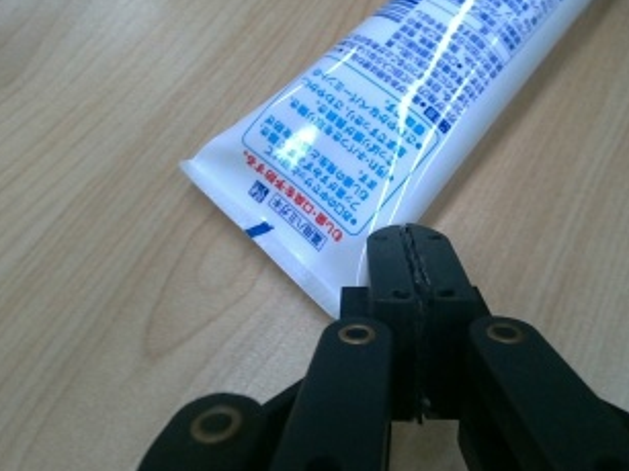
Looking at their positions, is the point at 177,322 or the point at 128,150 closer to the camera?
the point at 177,322

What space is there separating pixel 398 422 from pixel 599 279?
0.064 meters

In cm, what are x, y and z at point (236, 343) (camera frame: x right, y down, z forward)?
(-1.9, 2.6, 11.0)

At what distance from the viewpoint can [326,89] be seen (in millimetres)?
116

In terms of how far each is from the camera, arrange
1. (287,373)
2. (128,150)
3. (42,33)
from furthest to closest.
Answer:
1. (42,33)
2. (128,150)
3. (287,373)

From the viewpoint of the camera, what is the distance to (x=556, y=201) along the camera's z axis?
4.62 inches

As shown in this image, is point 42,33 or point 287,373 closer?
point 287,373

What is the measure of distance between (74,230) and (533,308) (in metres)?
0.123

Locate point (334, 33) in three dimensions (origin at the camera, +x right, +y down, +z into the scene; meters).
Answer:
(0.007, -0.067, 0.148)

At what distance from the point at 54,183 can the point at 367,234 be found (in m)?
0.094

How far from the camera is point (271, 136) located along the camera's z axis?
117 mm

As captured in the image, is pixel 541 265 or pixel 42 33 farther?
pixel 42 33

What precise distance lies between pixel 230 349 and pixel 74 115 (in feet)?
0.292

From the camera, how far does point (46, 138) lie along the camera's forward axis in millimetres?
140

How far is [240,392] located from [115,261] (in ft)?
0.160

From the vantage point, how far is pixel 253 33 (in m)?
0.150

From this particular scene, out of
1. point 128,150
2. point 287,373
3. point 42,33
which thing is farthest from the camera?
point 42,33

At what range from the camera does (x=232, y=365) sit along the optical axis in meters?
0.108

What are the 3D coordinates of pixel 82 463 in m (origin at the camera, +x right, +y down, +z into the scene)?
(-0.051, 0.051, 0.103)

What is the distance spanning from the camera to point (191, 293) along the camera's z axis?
11.6 cm

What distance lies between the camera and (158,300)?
4.59 inches

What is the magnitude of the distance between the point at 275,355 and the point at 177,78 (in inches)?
3.66

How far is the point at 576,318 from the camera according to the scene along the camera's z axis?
0.344 ft
